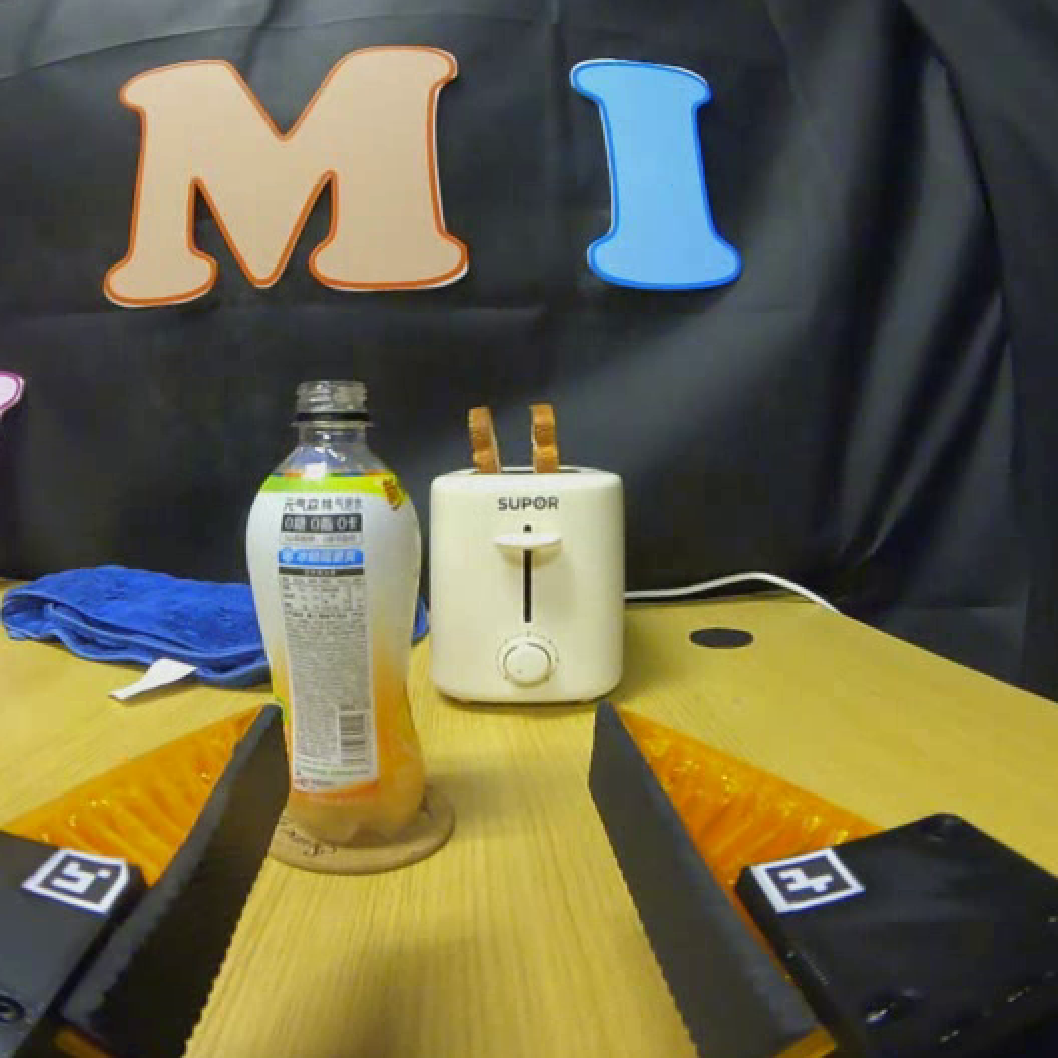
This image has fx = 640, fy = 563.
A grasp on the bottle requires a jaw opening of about 6 cm.
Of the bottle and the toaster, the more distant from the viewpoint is the toaster.
